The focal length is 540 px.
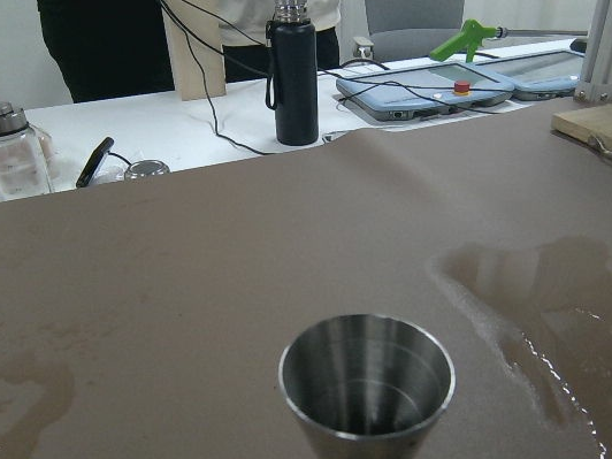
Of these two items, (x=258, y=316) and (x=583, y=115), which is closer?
(x=258, y=316)

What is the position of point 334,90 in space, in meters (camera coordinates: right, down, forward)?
(0.060, -0.297, 1.147)

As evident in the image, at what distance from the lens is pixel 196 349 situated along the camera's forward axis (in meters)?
0.32

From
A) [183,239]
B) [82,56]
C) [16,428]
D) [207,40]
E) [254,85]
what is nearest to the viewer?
[16,428]

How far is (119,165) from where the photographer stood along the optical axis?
813mm

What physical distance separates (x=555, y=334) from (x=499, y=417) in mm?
80

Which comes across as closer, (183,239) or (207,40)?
(183,239)

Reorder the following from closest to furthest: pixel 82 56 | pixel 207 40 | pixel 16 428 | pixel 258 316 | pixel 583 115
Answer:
pixel 16 428, pixel 258 316, pixel 583 115, pixel 207 40, pixel 82 56

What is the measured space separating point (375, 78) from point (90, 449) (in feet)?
3.20

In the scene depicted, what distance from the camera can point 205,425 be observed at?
27.1 cm

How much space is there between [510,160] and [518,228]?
14.2 cm

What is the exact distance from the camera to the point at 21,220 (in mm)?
468

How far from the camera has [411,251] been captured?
0.40m

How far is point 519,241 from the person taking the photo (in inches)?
16.21

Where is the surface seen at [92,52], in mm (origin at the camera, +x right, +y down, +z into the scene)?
(-551, -458, 1408)

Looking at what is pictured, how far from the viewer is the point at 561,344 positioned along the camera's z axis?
31.1cm

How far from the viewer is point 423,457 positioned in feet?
0.82

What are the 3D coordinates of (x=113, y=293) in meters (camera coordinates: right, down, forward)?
(-0.133, 0.045, 0.372)

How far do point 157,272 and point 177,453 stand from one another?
0.533 ft

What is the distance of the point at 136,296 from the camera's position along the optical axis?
0.37m

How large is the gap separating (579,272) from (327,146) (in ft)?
0.98

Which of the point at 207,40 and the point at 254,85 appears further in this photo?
the point at 254,85

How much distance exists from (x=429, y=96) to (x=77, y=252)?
74.5 centimetres
